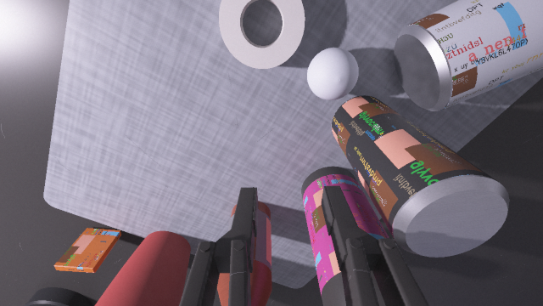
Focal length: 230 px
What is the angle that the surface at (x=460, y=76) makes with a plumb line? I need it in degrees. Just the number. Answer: 89
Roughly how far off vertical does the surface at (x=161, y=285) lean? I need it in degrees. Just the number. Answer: 5
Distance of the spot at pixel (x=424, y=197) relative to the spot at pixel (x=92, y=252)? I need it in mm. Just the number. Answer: 335
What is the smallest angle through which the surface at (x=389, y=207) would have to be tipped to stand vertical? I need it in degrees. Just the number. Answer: 0
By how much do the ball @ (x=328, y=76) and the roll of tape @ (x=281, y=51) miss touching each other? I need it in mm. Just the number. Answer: 15
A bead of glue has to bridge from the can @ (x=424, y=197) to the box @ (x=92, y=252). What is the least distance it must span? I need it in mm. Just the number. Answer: 292
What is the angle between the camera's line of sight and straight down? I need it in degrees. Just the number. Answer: 30
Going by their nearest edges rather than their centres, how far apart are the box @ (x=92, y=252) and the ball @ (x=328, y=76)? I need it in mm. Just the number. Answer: 295
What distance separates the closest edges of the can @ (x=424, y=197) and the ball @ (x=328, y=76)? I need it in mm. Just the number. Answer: 14
